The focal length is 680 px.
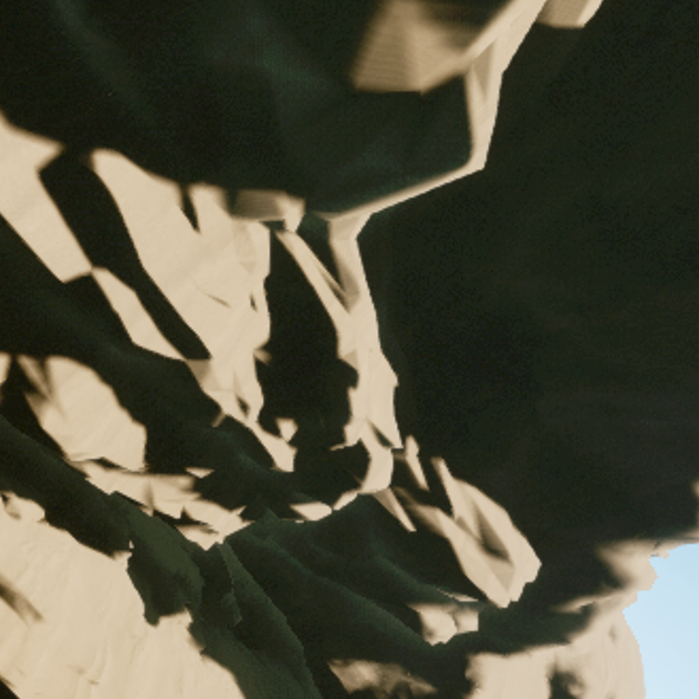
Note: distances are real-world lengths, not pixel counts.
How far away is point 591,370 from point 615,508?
5129mm

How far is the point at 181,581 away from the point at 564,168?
16.6 metres

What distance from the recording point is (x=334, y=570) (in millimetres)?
23487

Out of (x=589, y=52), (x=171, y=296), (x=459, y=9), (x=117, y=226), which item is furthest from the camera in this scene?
(x=589, y=52)

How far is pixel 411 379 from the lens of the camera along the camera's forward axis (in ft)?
63.9

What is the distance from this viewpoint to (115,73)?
26.9 feet

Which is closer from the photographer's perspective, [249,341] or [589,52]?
[249,341]

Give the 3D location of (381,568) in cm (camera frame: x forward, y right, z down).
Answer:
(2273, 109, 761)

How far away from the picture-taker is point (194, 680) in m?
18.1

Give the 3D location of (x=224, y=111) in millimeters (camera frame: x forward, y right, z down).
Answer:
(9232, -1639, -3035)

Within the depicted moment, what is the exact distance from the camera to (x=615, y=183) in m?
18.5

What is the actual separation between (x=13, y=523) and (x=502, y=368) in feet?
46.1

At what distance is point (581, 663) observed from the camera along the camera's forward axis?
30068mm

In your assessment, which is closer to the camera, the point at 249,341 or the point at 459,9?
the point at 459,9

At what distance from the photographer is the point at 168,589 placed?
1993 cm

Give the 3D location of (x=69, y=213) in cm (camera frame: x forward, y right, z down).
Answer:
(889, -359, -169)

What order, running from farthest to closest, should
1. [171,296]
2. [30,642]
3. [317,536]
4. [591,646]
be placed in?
[591,646], [317,536], [30,642], [171,296]

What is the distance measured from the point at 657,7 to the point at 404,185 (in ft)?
27.5

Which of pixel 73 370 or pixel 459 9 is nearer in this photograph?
pixel 459 9

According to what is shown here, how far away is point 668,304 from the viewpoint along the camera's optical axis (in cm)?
1962

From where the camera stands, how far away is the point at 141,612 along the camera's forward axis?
52.5ft

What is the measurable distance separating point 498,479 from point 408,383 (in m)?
5.98

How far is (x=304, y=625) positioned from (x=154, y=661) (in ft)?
38.1
